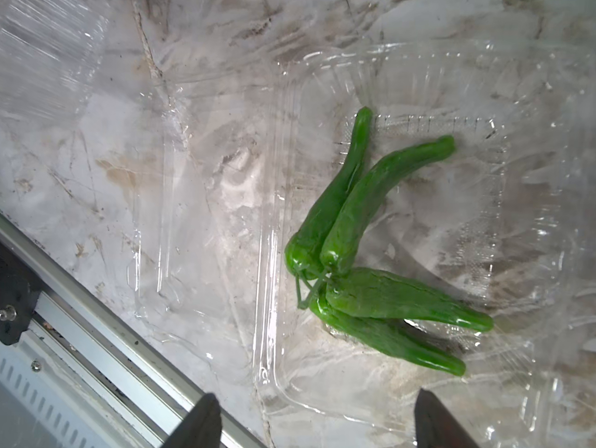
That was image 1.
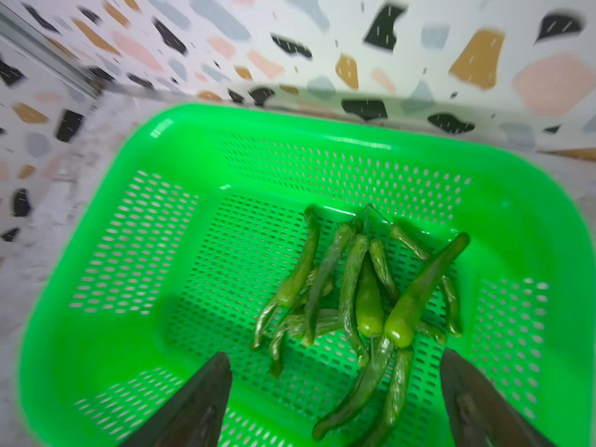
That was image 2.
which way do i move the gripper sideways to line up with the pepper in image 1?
Right

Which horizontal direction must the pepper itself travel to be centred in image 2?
Left

